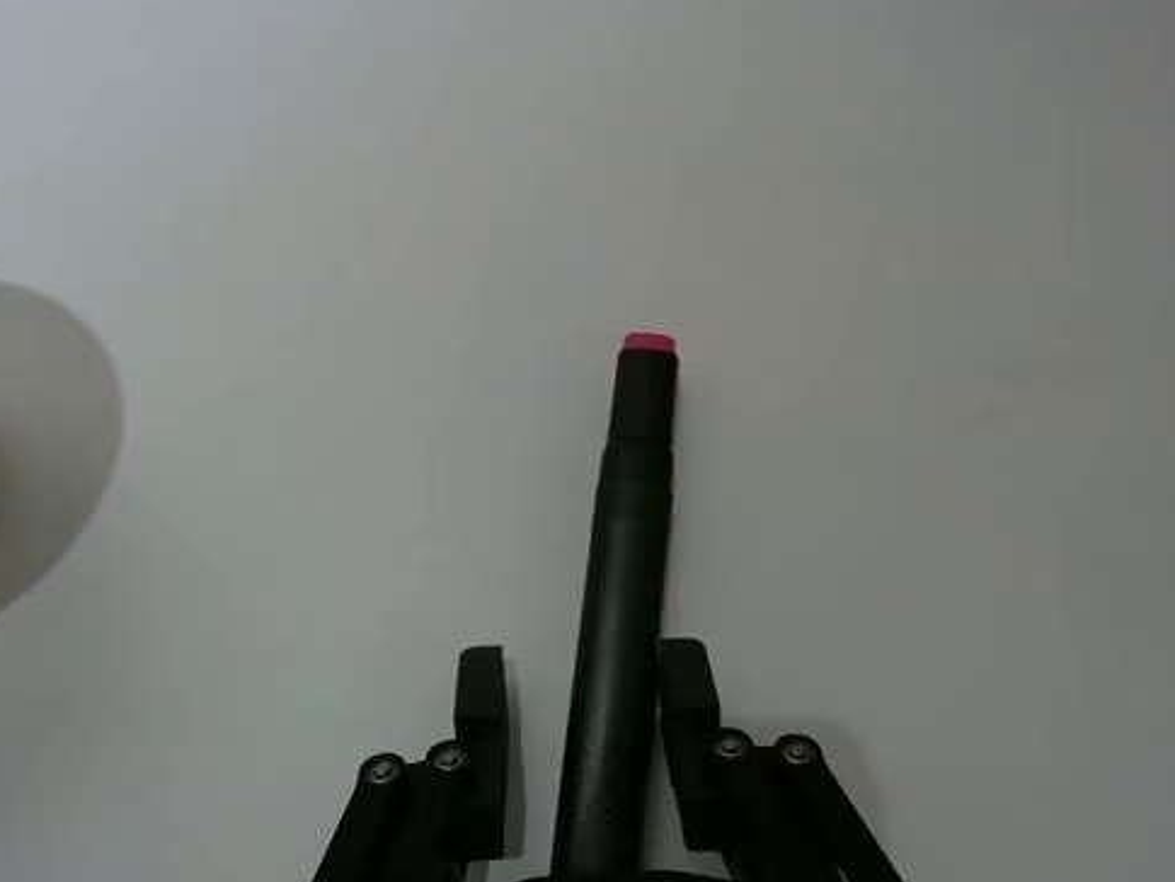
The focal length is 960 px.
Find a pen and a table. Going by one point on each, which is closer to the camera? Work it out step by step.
Pen: at (616, 570), depth: about 19.5 cm
Table: at (955, 107), depth: about 28.7 cm
Depths: 19.5 < 28.7
Closer: pen
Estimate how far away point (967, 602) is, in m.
0.22
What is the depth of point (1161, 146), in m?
0.28
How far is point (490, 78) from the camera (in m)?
0.28
